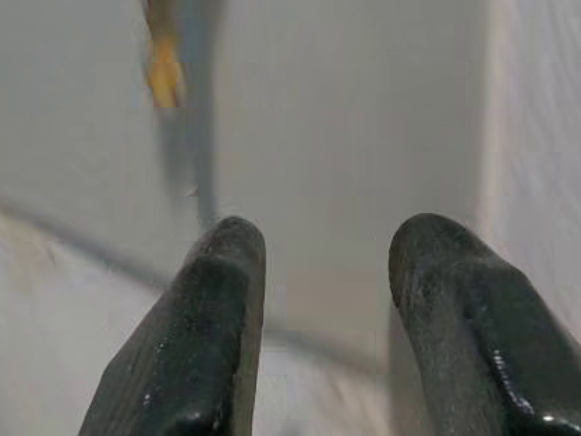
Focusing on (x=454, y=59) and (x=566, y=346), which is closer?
(x=566, y=346)

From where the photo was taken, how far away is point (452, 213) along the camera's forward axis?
99 mm

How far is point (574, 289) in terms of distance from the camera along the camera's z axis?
0.290 ft

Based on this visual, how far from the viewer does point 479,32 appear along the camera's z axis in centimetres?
8.9

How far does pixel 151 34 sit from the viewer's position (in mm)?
141

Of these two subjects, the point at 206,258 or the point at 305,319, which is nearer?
the point at 206,258

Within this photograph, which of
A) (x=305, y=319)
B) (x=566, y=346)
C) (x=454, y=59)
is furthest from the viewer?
(x=305, y=319)

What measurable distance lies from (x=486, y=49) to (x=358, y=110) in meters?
0.026

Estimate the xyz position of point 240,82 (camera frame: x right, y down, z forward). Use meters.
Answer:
(-0.012, -0.030, 0.127)

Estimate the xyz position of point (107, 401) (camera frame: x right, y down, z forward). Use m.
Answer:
(-0.020, 0.020, 0.062)

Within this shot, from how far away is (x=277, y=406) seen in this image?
6.22 inches

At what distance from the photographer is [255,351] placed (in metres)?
0.079

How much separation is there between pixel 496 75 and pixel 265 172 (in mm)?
57

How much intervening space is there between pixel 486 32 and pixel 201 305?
6.1 centimetres

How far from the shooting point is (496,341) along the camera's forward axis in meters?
0.069

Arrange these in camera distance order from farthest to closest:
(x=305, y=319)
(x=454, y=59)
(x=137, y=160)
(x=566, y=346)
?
(x=137, y=160) > (x=305, y=319) > (x=454, y=59) > (x=566, y=346)

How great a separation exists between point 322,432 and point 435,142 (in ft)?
0.283

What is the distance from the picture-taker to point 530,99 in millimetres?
87

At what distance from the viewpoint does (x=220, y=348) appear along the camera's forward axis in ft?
0.212

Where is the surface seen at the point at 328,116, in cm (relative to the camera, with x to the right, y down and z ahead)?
(0.7, -2.0, 11.3)

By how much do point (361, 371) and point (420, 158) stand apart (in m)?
0.053

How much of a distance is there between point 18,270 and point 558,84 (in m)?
0.262

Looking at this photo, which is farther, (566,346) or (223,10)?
(223,10)
